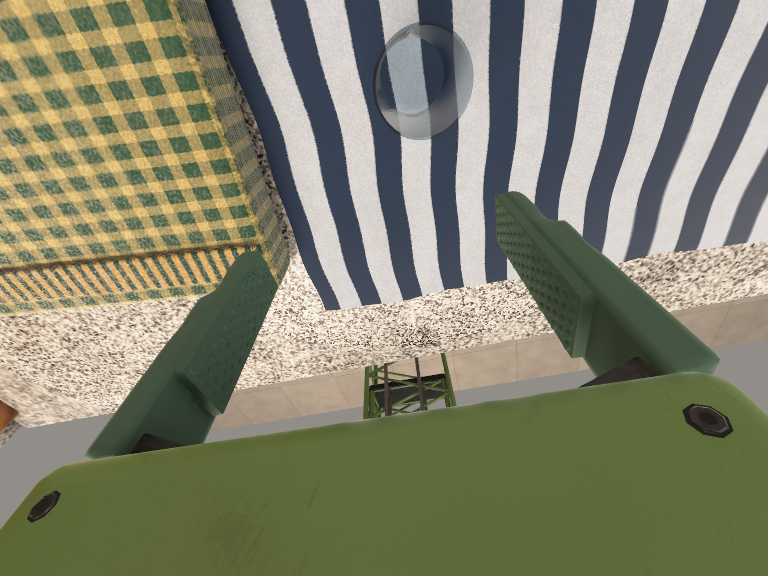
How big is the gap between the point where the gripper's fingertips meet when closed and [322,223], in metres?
0.46

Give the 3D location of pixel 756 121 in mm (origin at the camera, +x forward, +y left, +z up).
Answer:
(494, -574, 256)

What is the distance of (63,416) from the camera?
0.93 metres

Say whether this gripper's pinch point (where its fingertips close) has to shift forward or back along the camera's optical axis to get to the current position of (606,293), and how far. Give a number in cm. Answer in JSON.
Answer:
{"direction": "back", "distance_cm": 7.1}

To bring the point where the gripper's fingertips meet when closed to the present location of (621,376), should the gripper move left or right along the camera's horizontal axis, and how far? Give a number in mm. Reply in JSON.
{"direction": "right", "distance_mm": 48}

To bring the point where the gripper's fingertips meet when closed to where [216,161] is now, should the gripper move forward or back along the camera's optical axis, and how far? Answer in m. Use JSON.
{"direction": "forward", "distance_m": 0.276}

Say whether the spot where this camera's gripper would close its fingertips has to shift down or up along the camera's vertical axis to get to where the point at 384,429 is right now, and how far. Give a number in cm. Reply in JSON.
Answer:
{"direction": "down", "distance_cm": 4.0}

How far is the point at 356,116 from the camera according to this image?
0.48 meters

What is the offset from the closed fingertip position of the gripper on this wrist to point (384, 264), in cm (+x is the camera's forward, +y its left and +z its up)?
(49.3, -0.4, 2.7)

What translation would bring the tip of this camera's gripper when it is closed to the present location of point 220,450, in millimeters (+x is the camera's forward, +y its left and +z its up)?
(-94, 23, -45)

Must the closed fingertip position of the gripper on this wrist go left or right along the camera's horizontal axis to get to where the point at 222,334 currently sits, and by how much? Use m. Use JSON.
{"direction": "left", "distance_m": 0.052}

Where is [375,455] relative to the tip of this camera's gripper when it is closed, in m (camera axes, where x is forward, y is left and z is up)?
(-0.101, -0.002, -0.042)

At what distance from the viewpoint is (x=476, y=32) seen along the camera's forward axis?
0.42 m

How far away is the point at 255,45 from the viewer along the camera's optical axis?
1.411 ft

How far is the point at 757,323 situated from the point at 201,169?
2923mm

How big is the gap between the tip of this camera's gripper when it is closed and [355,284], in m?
0.52

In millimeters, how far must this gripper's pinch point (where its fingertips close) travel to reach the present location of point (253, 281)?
55

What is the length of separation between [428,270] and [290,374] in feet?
1.51

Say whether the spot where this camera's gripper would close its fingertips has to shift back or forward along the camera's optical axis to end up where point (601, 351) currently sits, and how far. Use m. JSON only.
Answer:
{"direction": "back", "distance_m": 0.067}

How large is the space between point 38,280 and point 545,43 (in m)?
0.84
